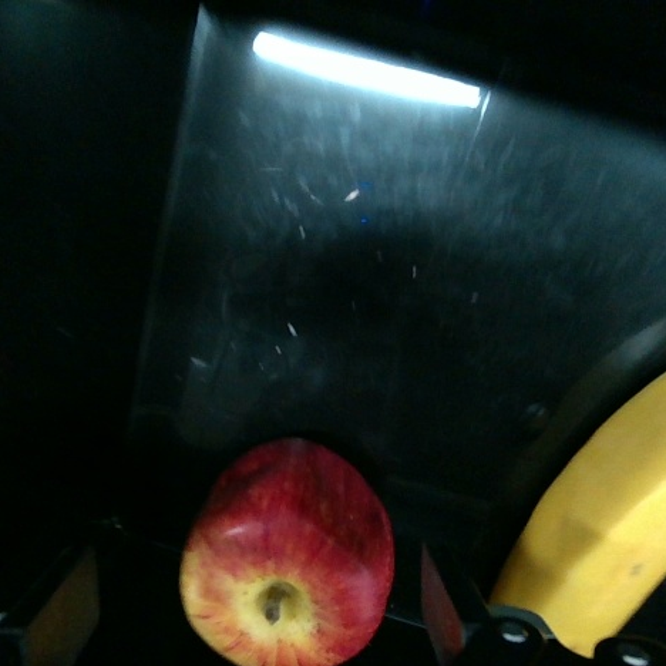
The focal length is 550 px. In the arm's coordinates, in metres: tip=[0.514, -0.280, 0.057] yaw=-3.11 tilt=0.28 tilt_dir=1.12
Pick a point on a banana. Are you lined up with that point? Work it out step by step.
Banana: pixel (658, 477)
Where the gripper would land: (264, 551)
Gap right in the image ≈ 0.121 m
Gap up in the image ≈ 0.016 m
Image right, in the arm's axes = (cos(yaw), sin(yaw)) = (cos(-3.11), sin(-3.11)) = (-1.000, -0.032)
Image up, in the arm's axes = (-sin(yaw), cos(yaw)) = (0.032, -1.000)
Move = gap right * image right + gap up * image up = 0.121 * (-1.000, -0.032) + 0.016 * (0.032, -1.000) = (-0.120, -0.020) m
Goal = tip + move = (0.514, -0.280) + (-0.120, -0.020) = (0.394, -0.300) m
Length of the move = sqrt((-0.120)^2 + (-0.020)^2) = 0.122 m
Lined up (within 0.02 m)? 0.122 >= 0.02, so no
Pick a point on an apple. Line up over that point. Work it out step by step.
Apple: pixel (288, 555)
Where the gripper would land: (264, 551)
Gap right in the image ≈ 0.008 m
Gap up in the image ≈ -0.001 m
Image right, in the arm's axes = (cos(yaw), sin(yaw)) = (cos(-3.11), sin(-3.11)) = (-1.000, -0.032)
Image up, in the arm's axes = (-sin(yaw), cos(yaw)) = (0.032, -1.000)
Move = gap right * image right + gap up * image up = 0.008 * (-1.000, -0.032) + (-0.001) * (0.032, -1.000) = (-0.008, 0.001) m
Goal = tip + move = (0.514, -0.280) + (-0.008, 0.001) = (0.506, -0.279) m
Length of the move = sqrt((-0.008)^2 + 0.001^2) = 0.008 m
Already lined up (within 0.02 m)? 0.008 < 0.02, so yes
